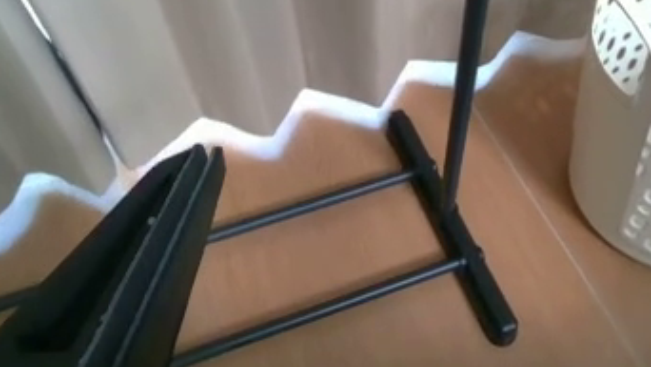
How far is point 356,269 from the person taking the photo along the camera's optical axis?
2.859ft

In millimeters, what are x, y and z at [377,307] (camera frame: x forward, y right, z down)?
(836, 72, 167)

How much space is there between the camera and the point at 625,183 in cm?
72.1

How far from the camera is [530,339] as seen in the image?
30.92 inches

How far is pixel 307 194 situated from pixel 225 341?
0.843 feet

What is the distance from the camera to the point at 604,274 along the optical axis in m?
0.83

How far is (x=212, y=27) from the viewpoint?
0.81 metres

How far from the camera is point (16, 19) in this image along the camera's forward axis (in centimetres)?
68.7

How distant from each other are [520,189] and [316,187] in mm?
312

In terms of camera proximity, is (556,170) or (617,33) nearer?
(617,33)

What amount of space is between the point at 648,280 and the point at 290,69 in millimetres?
605

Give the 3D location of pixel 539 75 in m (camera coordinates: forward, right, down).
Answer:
(1.068, 0.380, -0.193)

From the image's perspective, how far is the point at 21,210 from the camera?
0.97 m

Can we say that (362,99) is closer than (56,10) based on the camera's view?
No

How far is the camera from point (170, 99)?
3.003 feet

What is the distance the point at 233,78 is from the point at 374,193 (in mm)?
263

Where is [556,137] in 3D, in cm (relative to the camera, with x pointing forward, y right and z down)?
(97.8, 37.7, -7.5)

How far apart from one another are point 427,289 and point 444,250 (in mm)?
67

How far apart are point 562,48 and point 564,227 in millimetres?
378

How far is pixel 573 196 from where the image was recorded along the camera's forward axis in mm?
909
